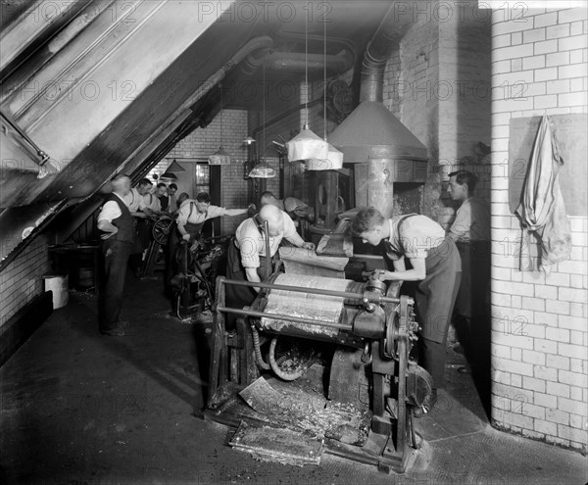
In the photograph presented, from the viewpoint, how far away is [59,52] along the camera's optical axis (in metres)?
3.01

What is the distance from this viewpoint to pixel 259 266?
15.3ft

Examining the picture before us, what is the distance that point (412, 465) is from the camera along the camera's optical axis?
3.01 meters

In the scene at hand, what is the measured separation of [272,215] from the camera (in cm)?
457

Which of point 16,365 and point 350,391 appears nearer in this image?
point 350,391

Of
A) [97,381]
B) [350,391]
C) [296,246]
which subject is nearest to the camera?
[350,391]

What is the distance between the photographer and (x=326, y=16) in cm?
670

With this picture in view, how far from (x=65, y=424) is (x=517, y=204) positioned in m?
3.94

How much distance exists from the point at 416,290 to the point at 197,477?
2.53 meters

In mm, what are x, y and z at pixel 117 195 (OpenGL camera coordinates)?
(-2205, 586, -5383)

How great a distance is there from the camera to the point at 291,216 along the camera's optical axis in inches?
267

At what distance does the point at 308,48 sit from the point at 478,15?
342cm

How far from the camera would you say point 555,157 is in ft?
10.0

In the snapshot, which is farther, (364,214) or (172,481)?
(364,214)

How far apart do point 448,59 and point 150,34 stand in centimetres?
406

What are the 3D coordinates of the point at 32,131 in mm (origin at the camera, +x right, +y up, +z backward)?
(-1715, 727, -2836)

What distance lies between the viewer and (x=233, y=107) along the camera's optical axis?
44.6ft

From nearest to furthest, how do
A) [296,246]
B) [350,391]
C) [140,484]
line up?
[140,484] → [350,391] → [296,246]

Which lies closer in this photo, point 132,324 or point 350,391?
point 350,391

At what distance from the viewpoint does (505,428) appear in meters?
3.42

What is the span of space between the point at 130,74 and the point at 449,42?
432 centimetres

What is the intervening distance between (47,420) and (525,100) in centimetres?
451

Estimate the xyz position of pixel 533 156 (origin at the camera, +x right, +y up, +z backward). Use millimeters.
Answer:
(1731, 623, -3119)
